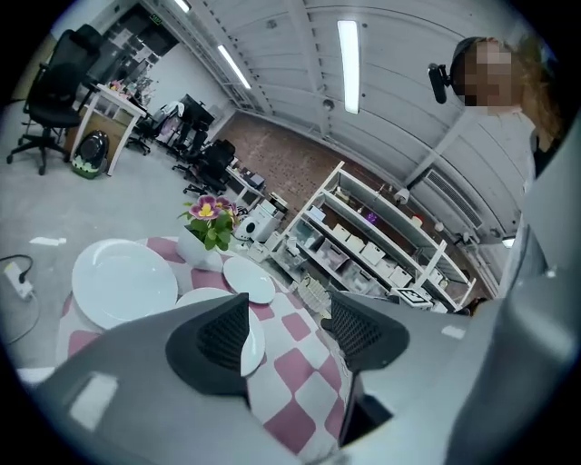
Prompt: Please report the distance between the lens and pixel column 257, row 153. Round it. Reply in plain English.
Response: Relative to the camera, pixel column 257, row 153 sits at a depth of 3.2 metres.

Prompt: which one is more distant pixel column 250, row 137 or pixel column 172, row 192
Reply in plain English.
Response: Of pixel column 250, row 137 and pixel column 172, row 192, the one farther from the camera is pixel column 250, row 137.

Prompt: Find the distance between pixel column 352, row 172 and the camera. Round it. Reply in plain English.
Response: The picture puts pixel column 352, row 172 at a depth of 2.5 metres.

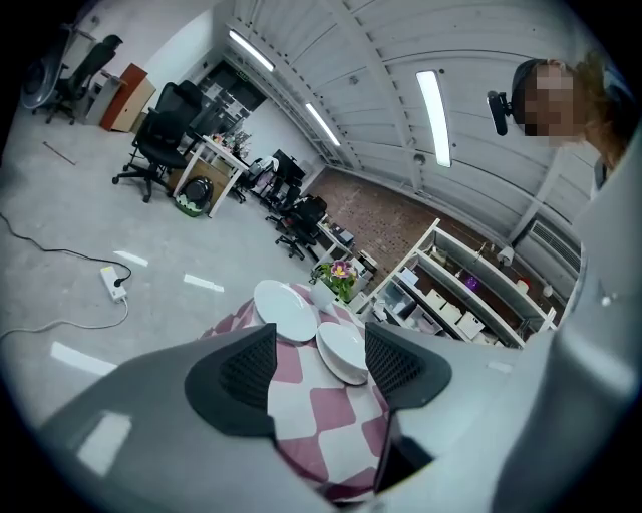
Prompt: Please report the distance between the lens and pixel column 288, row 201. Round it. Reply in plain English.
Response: Relative to the camera, pixel column 288, row 201 sits at a depth of 3.2 metres.

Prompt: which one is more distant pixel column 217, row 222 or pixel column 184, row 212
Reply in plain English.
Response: Of pixel column 217, row 222 and pixel column 184, row 212, the one farther from the camera is pixel column 217, row 222.

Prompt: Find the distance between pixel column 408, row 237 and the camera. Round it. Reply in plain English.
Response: The picture puts pixel column 408, row 237 at a depth of 2.6 metres.

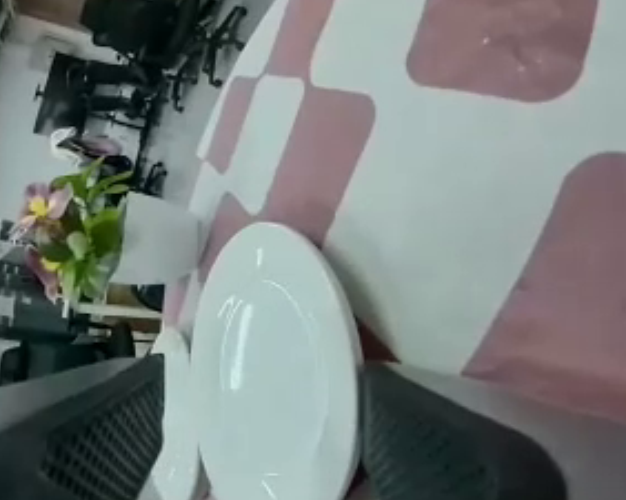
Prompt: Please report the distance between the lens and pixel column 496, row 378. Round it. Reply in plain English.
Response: Relative to the camera, pixel column 496, row 378 sits at a depth of 0.1 metres.

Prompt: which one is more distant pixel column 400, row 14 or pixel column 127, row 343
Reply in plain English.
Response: Of pixel column 400, row 14 and pixel column 127, row 343, the one farther from the camera is pixel column 127, row 343.

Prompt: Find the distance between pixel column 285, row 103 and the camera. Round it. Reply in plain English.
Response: The picture puts pixel column 285, row 103 at a depth of 0.2 metres.

